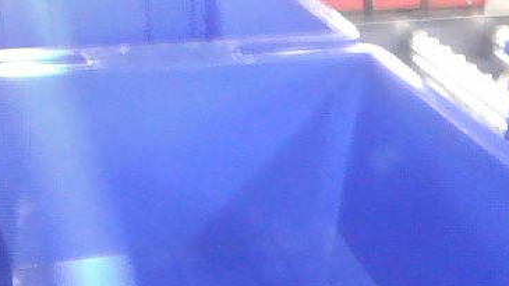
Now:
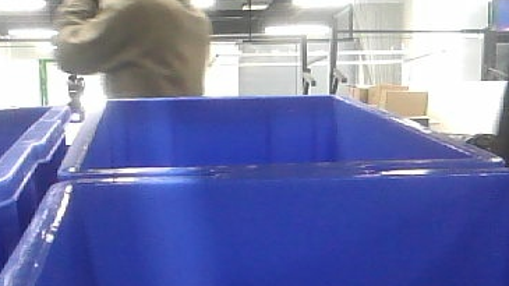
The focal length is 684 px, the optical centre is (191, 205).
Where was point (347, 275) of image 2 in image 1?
[218, 153]
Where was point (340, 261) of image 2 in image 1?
[211, 141]
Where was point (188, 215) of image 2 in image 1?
[65, 107]
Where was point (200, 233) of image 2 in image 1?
[77, 123]
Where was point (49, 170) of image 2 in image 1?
out of view
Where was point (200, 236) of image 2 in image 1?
[77, 126]
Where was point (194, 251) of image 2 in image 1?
[73, 140]
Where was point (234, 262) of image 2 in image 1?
[113, 148]
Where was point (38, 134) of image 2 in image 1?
out of view
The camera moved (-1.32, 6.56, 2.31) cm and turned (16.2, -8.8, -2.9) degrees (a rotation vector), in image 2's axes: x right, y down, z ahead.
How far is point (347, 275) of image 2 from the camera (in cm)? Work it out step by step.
In image 1: (218, 153)
Lens distortion: small
Without the rotation = (218, 153) rotated by (-16.2, 8.8, 2.9) degrees = (325, 354)
Parallax in y = 354 - 275 = 79 px
Pixels from centre = 354 - 205 = 149 px
Depth = (focal length × move down - pixels from centre × move ahead) / parallax = (684 × 6.56 - 149 × 2.31) / 79 = (4487.04 - 344.19) / 79 = 4142.85 / 79 = 52.4 cm
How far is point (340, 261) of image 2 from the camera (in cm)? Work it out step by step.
In image 1: (211, 141)
Lens distortion: small
Without the rotation = (211, 141) rotated by (-16.2, 8.8, 2.9) degrees = (317, 341)
Parallax in y = 341 - 261 = 80 px
Pixels from centre = 341 - 205 = 136 px
Depth = (focal length × move down - pixels from centre × move ahead) / parallax = (684 × 6.56 - 136 × 2.31) / 80 = (4487.04 - 314.16) / 80 = 4172.88 / 80 = 52.2 cm
